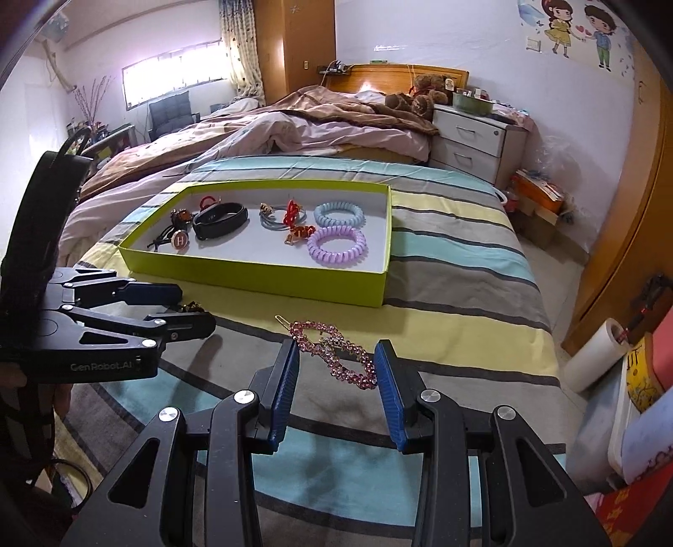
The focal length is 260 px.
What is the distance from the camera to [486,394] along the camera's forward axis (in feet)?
0.433

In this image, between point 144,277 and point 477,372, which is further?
point 144,277

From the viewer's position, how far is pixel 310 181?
11.28 inches

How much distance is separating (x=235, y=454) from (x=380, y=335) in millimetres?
133

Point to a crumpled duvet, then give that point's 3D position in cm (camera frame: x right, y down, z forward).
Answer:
(295,135), at (-14.8, -55.1, 85.1)

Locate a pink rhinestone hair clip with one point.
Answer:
(337,356)

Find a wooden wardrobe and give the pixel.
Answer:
[623, 211]

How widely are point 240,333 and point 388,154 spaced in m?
1.128

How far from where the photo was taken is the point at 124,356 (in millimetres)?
88

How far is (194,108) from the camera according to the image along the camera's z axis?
2047mm

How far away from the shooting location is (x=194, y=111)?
6.795 feet

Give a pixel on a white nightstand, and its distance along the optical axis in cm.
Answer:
(475, 139), 92.3 cm

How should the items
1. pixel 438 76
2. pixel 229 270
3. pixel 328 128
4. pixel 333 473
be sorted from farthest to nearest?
pixel 438 76, pixel 328 128, pixel 229 270, pixel 333 473

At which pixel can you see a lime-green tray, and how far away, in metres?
(253, 276), 0.188 metres

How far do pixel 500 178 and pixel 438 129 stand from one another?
15.35 inches

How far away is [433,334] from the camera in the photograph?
16.8 cm

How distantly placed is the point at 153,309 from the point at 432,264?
0.835ft

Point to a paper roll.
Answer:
(597, 358)

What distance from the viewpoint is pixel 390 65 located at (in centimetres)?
140.6

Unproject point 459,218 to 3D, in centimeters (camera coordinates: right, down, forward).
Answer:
(15.0, -7.8, 28.0)

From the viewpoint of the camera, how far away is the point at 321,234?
0.245 m

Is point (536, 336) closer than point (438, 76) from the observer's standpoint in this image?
Yes

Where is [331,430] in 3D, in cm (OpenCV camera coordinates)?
(-0.2, 8.1, 12.5)
